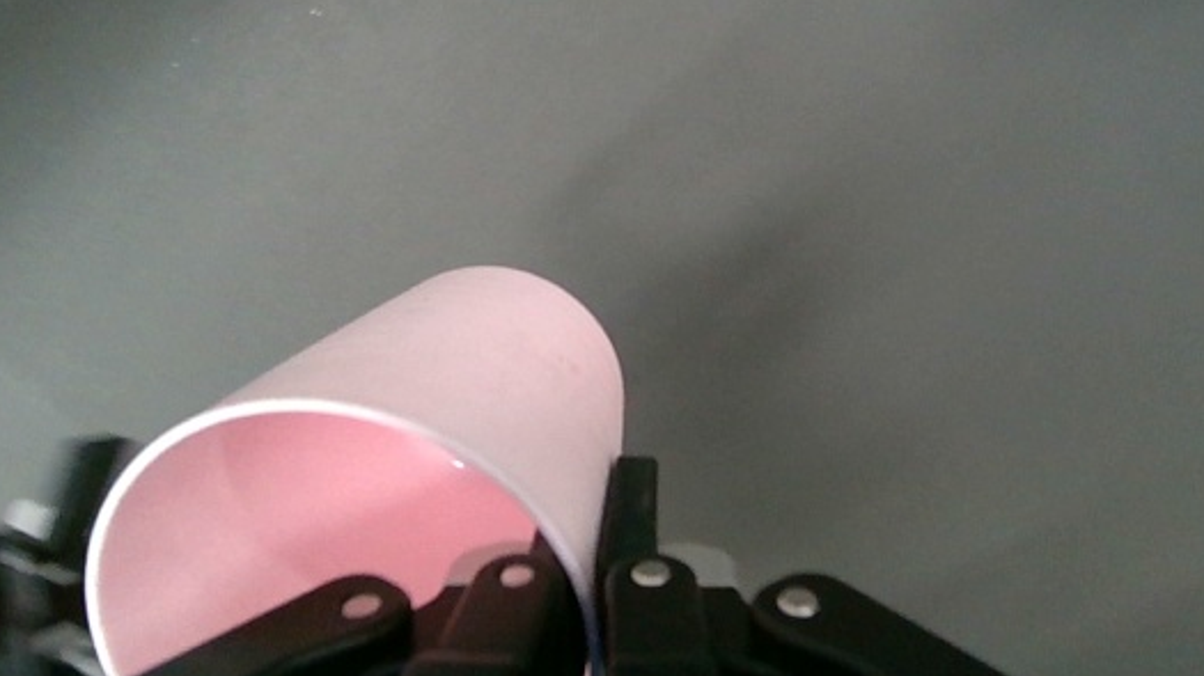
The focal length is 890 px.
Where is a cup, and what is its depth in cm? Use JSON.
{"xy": [443, 429], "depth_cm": 13.5}
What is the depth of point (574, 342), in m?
0.192
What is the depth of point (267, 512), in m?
0.187
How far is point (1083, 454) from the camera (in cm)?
61.2
